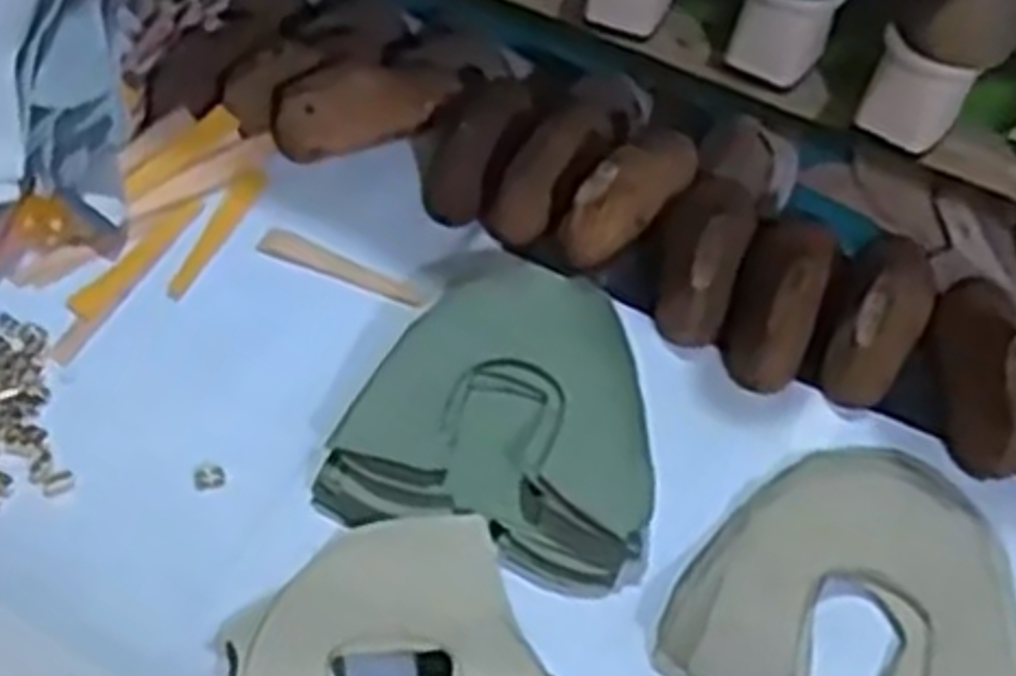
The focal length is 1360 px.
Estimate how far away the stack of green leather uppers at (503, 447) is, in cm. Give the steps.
Edge pixels: (328, 436), (648, 535)
True size: about 18.7 cm
Size in pixels = sqrt((648 - 328)^2 + (535 - 436)^2) = 335 px
Distance from the camera = focal length * true size / size in pixels = 1360 * 18.7 / 335 = 75.9 cm
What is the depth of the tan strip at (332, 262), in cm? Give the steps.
Edge pixels: (262, 237), (428, 297)
True size: about 11.1 cm
Size in pixels = sqrt((428 - 262)^2 + (297 - 237)^2) = 177 px
Distance from the camera = focal length * true size / size in pixels = 1360 * 11.1 / 177 = 85.3 cm
